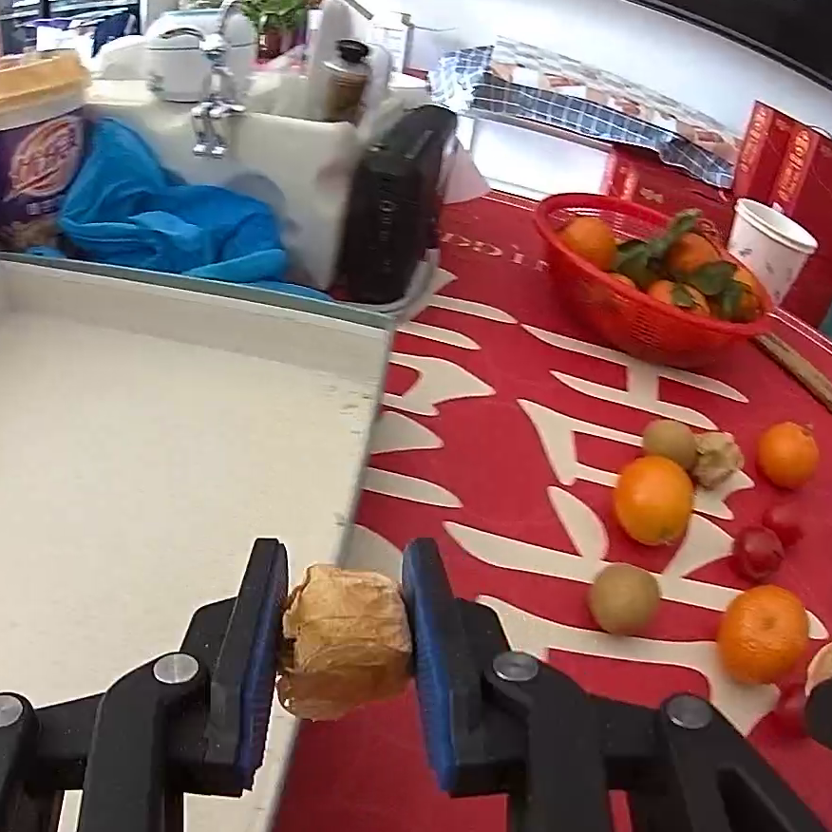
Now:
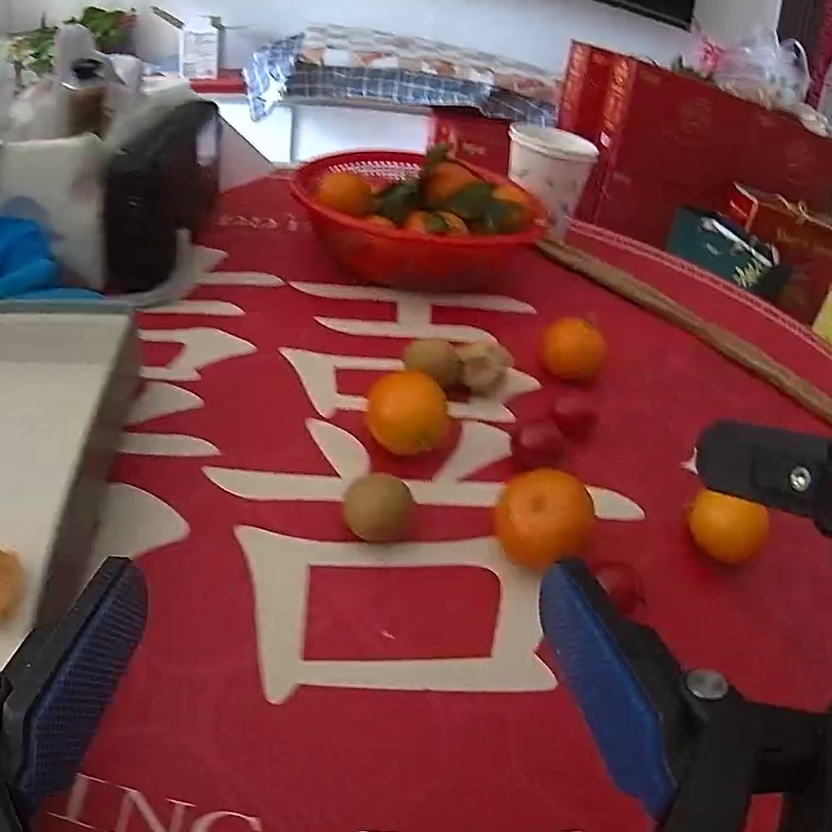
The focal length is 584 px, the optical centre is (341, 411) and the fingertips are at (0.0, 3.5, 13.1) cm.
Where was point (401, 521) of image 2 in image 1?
[647, 618]
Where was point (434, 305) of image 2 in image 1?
[661, 378]
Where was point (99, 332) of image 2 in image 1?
[354, 344]
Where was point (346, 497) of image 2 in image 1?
[594, 582]
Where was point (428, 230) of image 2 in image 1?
[675, 303]
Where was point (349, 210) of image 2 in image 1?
[596, 261]
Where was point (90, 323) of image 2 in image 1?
[343, 331]
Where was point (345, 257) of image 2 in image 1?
[585, 310]
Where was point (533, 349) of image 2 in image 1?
[749, 445]
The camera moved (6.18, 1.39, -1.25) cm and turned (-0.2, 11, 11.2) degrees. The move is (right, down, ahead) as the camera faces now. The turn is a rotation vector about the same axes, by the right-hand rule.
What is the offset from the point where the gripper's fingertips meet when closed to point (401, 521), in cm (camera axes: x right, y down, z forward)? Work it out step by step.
Match in image 1: (647, 618)
Lens distortion: too large to triangulate
Estimated depth ≈ 20.5 cm
Right of the camera = (x - centre x) × depth / focal length = (401 - 341) × 20.5 / 584 = 2.1 cm
Down from the camera = (y - centre y) × depth / focal length = (521 - 411) × 20.5 / 584 = 3.9 cm
Offset = (right, down, depth) - fingertips = (2.1, 3.9, 20.5) - (0.0, 3.5, 13.1) = (2.1, 0.4, 7.4) cm
Between the fingers? no
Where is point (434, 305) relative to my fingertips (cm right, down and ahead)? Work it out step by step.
Match in image 1: (661, 378)
Lens distortion: too large to triangulate
Estimated depth ≈ 34.9 cm
Right of the camera ≈ 5.7 cm
Down from the camera ≈ -6.5 cm
Offset = (right, down, depth) - fingertips = (5.7, -6.5, 34.9) - (0.0, 3.5, 13.1) = (5.7, -10.0, 21.8) cm
Between the fingers? no
